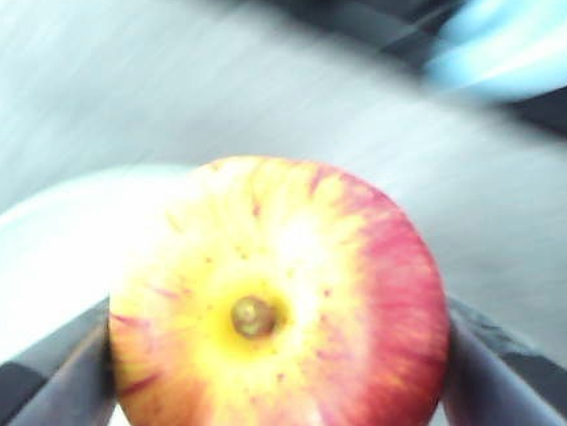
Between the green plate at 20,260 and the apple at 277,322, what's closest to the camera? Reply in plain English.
It looks like the apple is nearer.
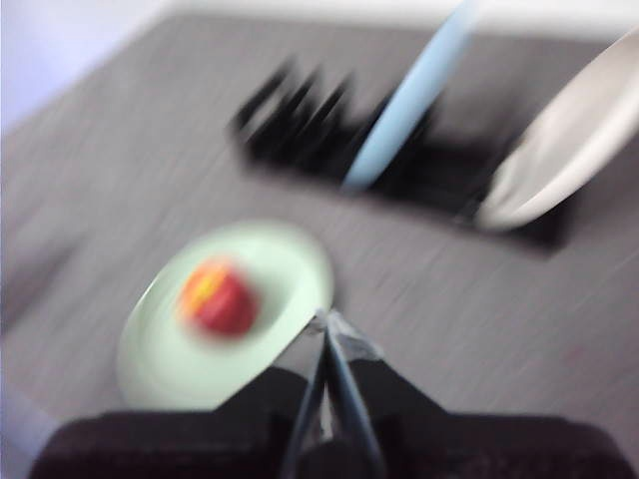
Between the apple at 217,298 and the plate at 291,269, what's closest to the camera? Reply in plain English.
It looks like the apple is nearer.
